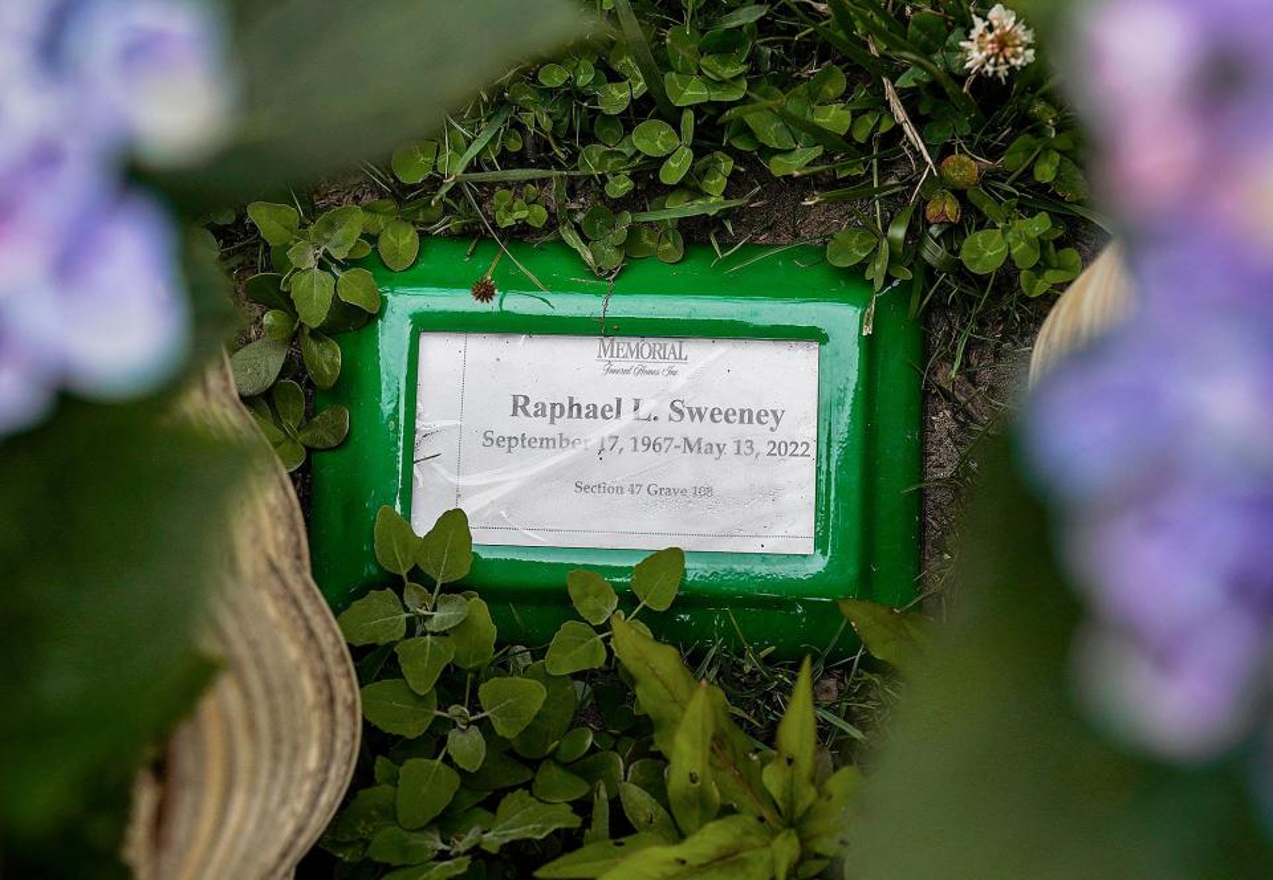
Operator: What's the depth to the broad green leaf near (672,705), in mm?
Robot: I'd say 379 mm.
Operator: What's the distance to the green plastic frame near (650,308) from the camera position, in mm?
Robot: I'd estimate 455 mm.
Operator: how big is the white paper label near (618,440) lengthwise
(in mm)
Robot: Approximately 103 mm.
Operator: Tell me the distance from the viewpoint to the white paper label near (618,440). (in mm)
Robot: I'd say 450 mm.
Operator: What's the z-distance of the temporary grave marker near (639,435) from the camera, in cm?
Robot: Around 45.0 cm.
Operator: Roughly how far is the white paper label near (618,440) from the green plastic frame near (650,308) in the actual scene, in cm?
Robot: About 3.7 cm.
